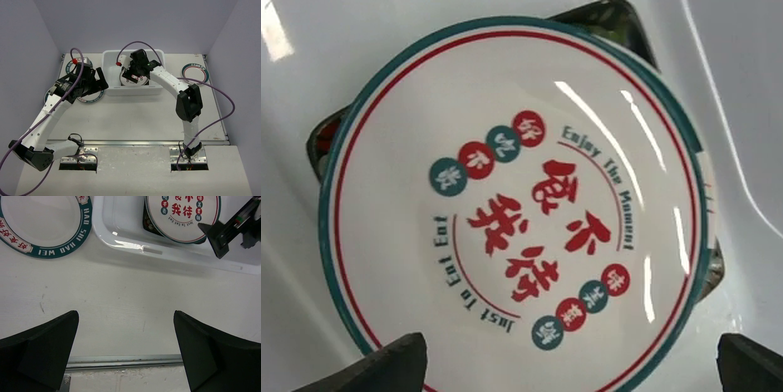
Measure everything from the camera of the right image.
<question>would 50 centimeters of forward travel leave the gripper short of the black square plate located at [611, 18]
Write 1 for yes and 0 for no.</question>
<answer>0</answer>
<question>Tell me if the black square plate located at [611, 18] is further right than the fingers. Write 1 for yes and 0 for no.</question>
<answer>1</answer>
